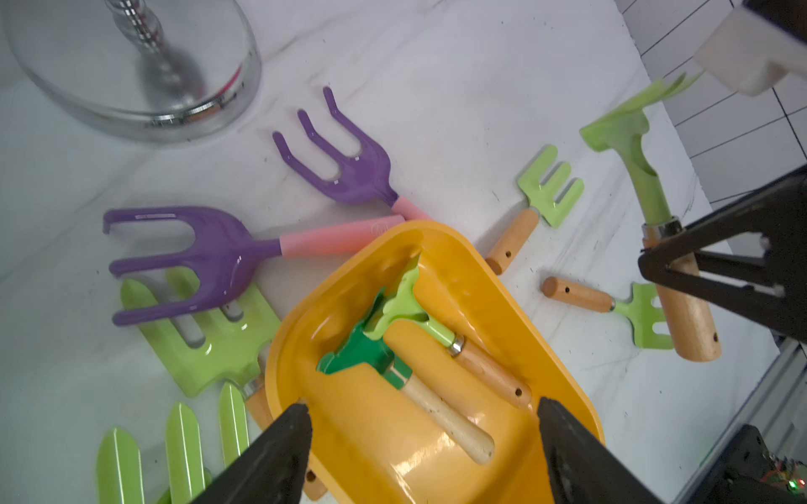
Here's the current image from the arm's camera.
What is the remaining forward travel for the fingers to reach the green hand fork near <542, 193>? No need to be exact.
~10 inches
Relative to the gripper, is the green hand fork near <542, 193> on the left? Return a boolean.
false
